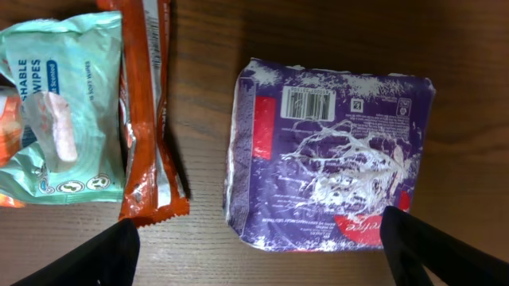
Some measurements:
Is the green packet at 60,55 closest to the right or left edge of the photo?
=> Left
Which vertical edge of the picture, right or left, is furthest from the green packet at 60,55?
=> Right
